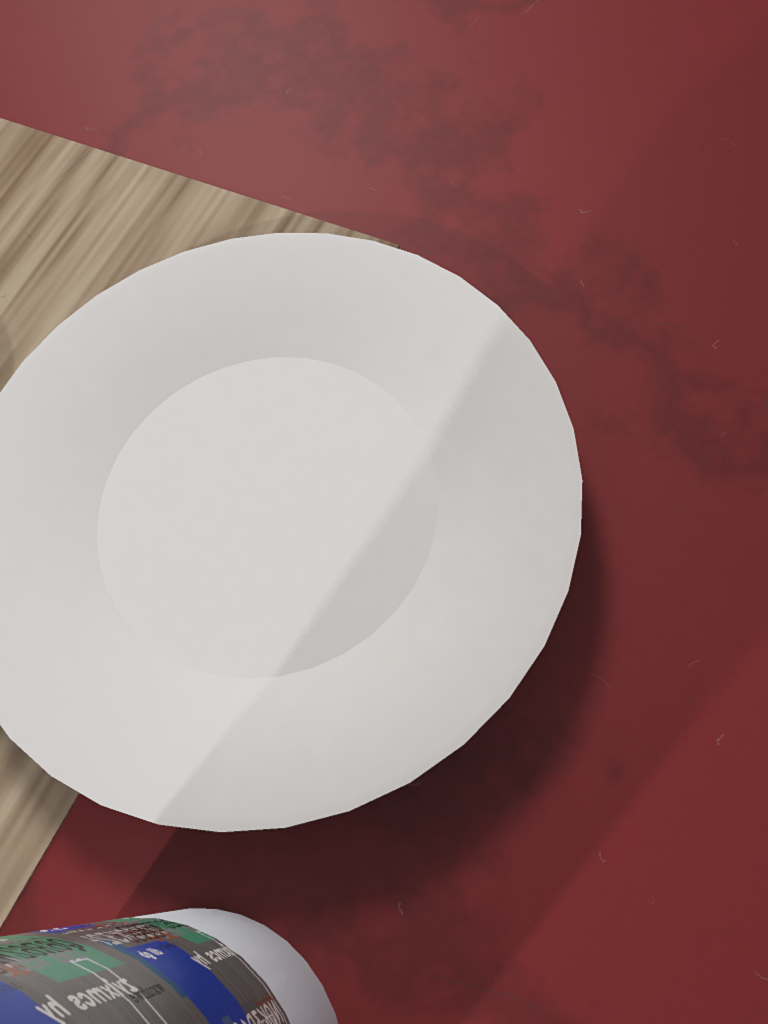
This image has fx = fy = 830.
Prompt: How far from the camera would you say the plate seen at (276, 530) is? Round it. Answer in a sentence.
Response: Its depth is about 0.24 m.

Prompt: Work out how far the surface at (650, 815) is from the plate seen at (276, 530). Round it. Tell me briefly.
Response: Looks like 0.12 m.

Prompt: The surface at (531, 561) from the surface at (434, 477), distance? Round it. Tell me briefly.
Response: Straight line: 0.04 m.

